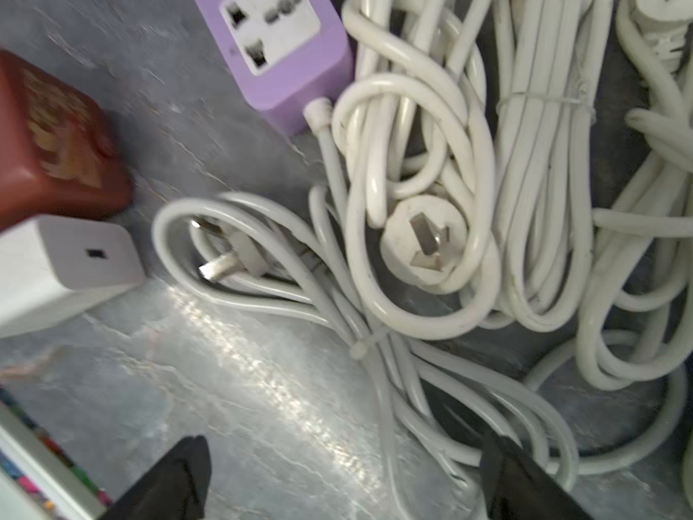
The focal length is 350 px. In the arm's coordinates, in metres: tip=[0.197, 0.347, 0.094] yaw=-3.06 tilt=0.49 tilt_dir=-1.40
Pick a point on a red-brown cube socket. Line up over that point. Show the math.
Red-brown cube socket: pixel (2, 150)
Going straight down, the gripper lands at: (348, 373)
Error right in the image: about -0.132 m
Error up in the image: about 0.091 m
Image right, in the arm's axes = (cos(yaw), sin(yaw)) = (cos(-3.06), sin(-3.06)) = (-0.997, -0.082)
Image up, in the arm's axes = (-sin(yaw), cos(yaw)) = (0.082, -0.997)
Move = error right * image right + error up * image up = -0.132 * (-0.997, -0.082) + 0.091 * (0.082, -0.997) = (0.139, -0.080) m
Target = tip + move = (0.197, 0.347) + (0.139, -0.080) = (0.336, 0.267) m
Distance to move = sqrt(0.139^2 + (-0.080)^2) = 0.160 m
Lined up to begin with (within 0.02 m)? 0.160 >= 0.02, so no
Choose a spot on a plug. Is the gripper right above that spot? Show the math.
Plug: pixel (274, 25)
Going straight down, the gripper lands at: (348, 373)
Error right in the image: about -0.031 m
Error up in the image: about 0.141 m
Image right, in the arm's axes = (cos(yaw), sin(yaw)) = (cos(-3.06), sin(-3.06)) = (-0.997, -0.082)
Image up, in the arm's axes = (-sin(yaw), cos(yaw)) = (0.082, -0.997)
Move = error right * image right + error up * image up = -0.031 * (-0.997, -0.082) + 0.141 * (0.082, -0.997) = (0.042, -0.138) m
Target = tip + move = (0.197, 0.347) + (0.042, -0.138) = (0.239, 0.209) m
Distance to move = sqrt(0.042^2 + (-0.138)^2) = 0.144 m
Lined up (within 0.02 m)? 0.144 >= 0.02, so no
